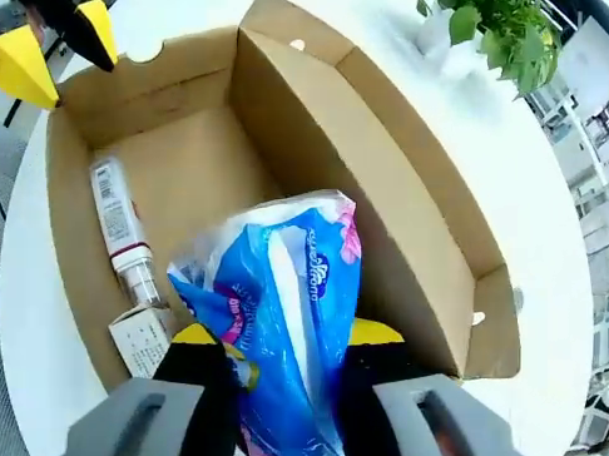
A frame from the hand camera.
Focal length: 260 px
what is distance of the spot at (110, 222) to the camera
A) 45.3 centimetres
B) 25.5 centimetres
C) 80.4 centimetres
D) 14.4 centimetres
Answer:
D
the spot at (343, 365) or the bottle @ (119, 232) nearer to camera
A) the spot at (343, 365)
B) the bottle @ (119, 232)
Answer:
A
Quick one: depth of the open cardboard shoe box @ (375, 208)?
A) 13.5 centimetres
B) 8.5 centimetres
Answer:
A
